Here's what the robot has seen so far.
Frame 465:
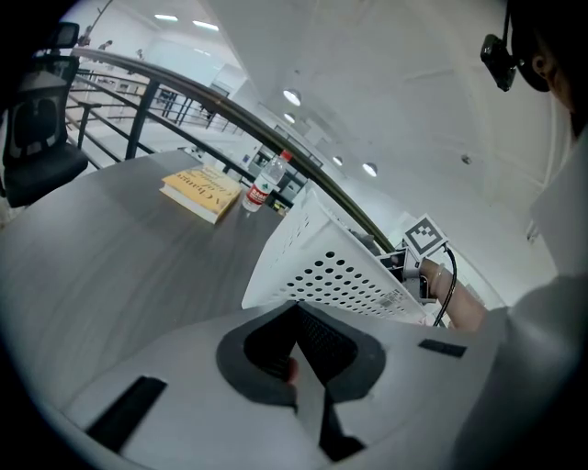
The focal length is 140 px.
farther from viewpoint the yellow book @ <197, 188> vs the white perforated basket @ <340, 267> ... the yellow book
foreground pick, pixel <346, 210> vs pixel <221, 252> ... pixel <221, 252>
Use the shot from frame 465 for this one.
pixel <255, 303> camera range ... 8 inches
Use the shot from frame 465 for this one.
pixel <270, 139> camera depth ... 20 inches
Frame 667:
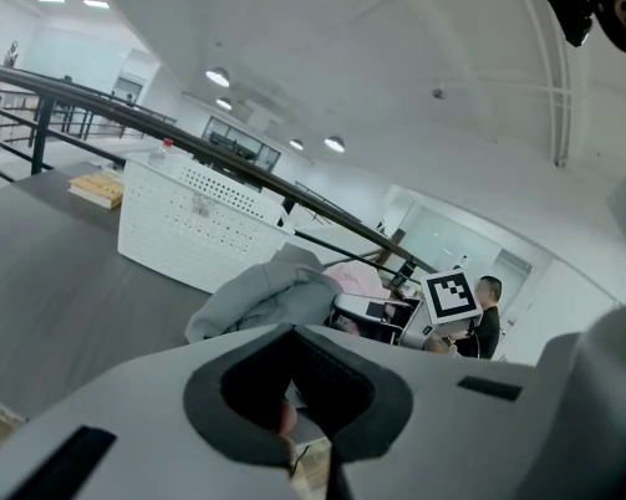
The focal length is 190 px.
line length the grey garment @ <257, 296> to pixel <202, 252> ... 6 inches
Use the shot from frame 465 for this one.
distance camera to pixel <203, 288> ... 8 inches
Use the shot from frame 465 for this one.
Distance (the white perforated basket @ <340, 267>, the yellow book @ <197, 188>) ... 15 inches
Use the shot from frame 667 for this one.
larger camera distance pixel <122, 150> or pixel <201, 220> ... pixel <122, 150>
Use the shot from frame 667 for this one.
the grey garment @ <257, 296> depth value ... 11 inches
